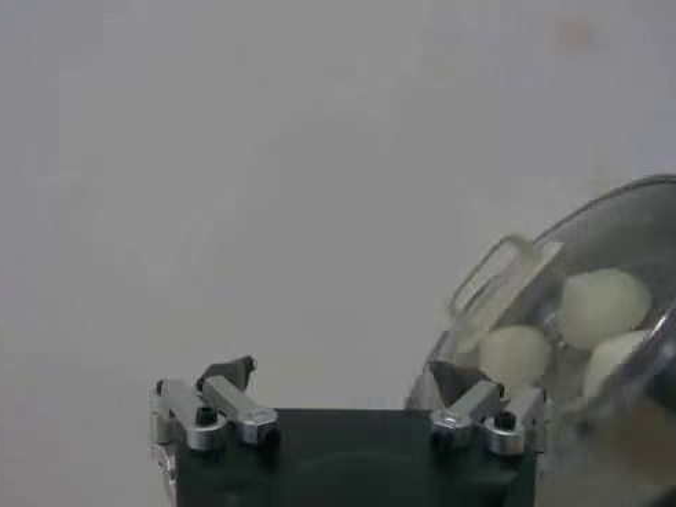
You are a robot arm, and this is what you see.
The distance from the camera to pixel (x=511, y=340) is 44 centimetres.
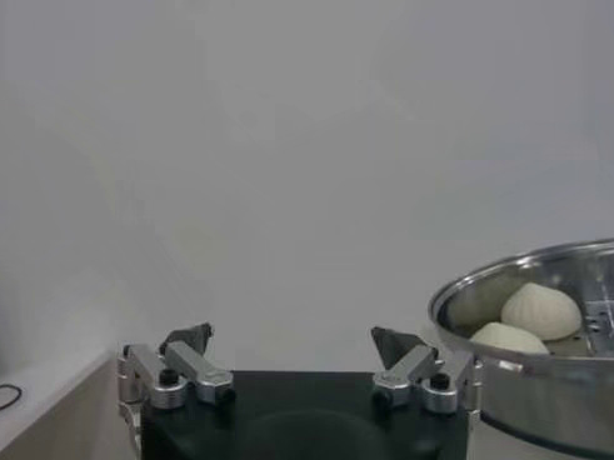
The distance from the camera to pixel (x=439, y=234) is 66 centimetres.
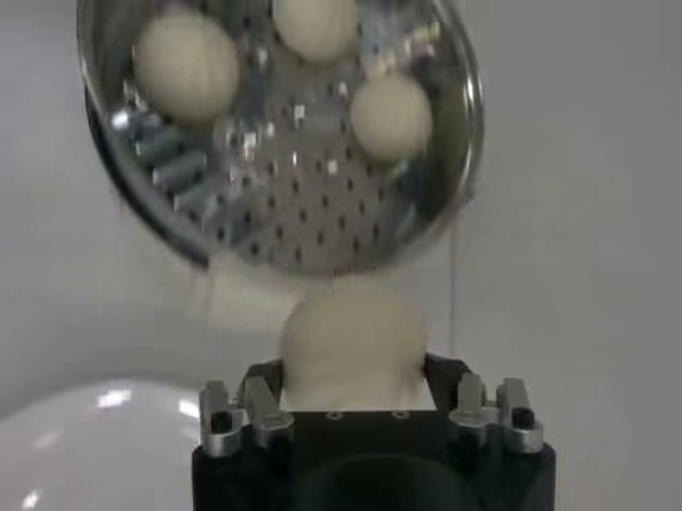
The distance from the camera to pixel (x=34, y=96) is 44 centimetres.
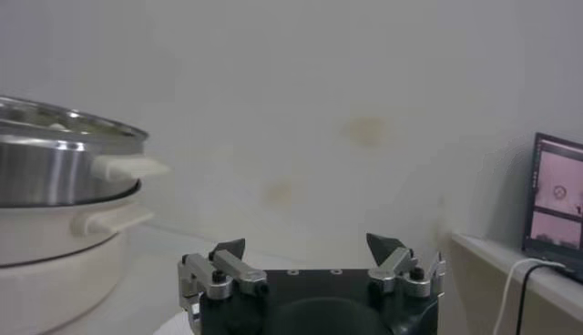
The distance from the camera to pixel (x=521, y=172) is 68 centimetres.
